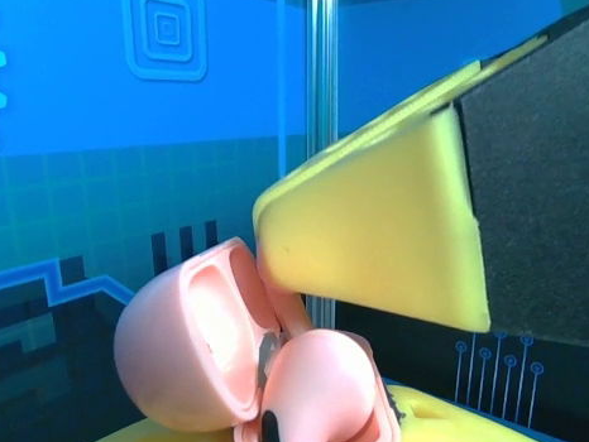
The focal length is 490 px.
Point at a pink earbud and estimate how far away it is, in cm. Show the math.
Location: (317, 403)
Endpoints: (263, 392), (376, 392)
Size in pixels = 376 - 263 = 113 px
Physical size ~ 1.5 cm
Distance = focal length * physical size / size in pixels = 490 * 1.5 / 113 = 6.5 cm
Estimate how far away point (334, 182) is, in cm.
7.9
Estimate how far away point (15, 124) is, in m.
0.457
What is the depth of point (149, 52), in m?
0.559
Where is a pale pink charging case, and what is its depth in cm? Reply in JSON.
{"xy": [191, 331], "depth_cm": 5.7}
